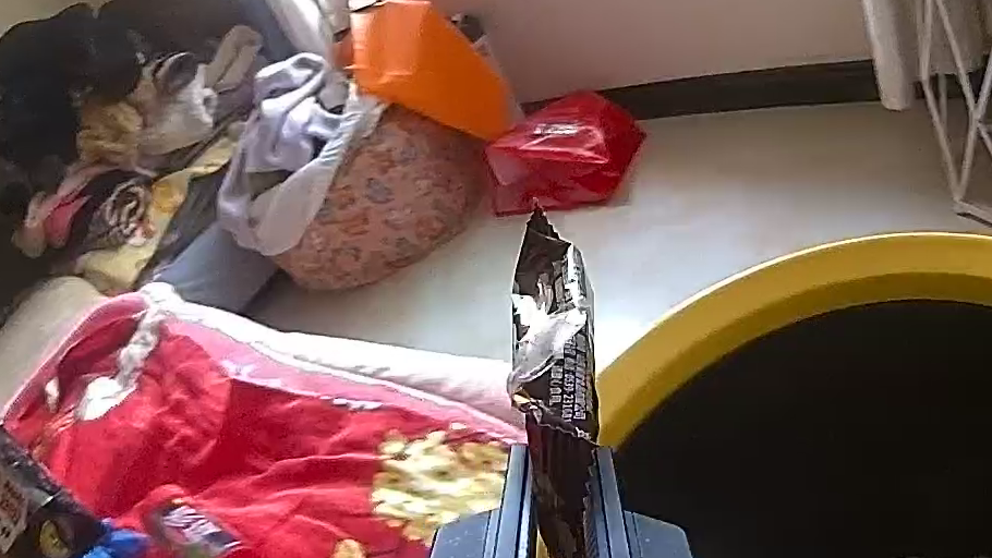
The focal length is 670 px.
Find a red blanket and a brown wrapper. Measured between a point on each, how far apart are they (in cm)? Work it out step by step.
Red blanket: pixel (337, 474), depth ≈ 32.0 cm
Brown wrapper: pixel (549, 292), depth ≈ 13.0 cm
Difference across the image ≈ 14.3 cm
Depth difference = 32.0 − 13.0 = 19.0 cm
Total distance = √(difference across the image² + depth difference²) = √(14.3² + 19.0²) = 23.8 cm
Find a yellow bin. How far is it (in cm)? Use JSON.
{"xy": [967, 396], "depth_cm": 24.7}
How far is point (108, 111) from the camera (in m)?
1.391
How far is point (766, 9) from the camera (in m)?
1.234
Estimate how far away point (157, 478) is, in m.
0.386
